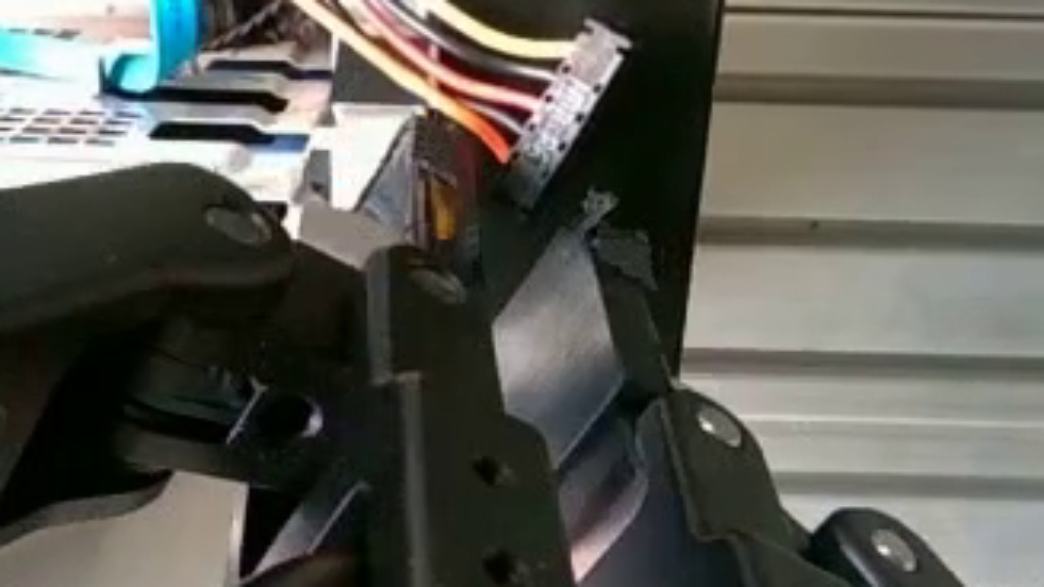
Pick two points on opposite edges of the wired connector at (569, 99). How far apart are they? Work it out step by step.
Physical size ≈ 2.2 cm
Endpoints: (513, 198), (609, 30)
Size in the image = √((609 - 513)² + (198 - 30)²) = 193 px
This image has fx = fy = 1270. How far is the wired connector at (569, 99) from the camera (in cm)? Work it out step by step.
Depth = focal length · physical size / size in the image = 1270 · 2.2 / 193 = 14.5 cm
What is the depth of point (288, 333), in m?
0.121
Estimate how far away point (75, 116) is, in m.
0.233
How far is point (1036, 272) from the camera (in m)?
0.353
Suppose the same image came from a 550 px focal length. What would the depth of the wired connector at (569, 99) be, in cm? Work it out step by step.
Depth = focal length · physical size / size in the image = 550 · 2.2 / 193 = 6.3 cm
